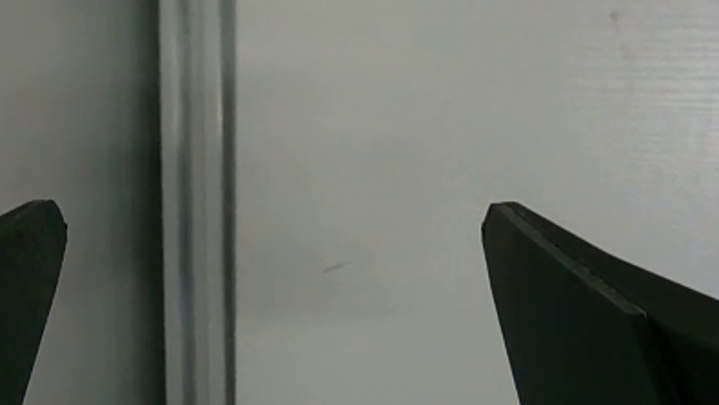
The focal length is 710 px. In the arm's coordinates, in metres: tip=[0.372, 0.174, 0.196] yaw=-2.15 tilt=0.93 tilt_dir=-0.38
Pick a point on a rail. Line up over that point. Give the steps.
Rail: at (195, 59)
Spot straight below the gripper: (394, 179)
Error right in the image ≈ -0.115 m
Error up in the image ≈ 0.067 m
Image right, in the arm's axes = (cos(yaw), sin(yaw)) = (cos(-2.15), sin(-2.15)) = (-0.547, -0.837)
Image up, in the arm's axes = (-sin(yaw), cos(yaw)) = (0.837, -0.547)
Move = error right × image right + error up × image up = -0.115 × (-0.547, -0.837) + 0.067 × (0.837, -0.547) = (0.119, 0.060) m
New position = tip + move = (0.372, 0.174) + (0.119, 0.060) = (0.491, 0.234) m
Length of the move = √(0.119² + 0.060²) = 0.133 m
Lined up to begin with (within 0.02 m)? 0.133 ≥ 0.02, so no
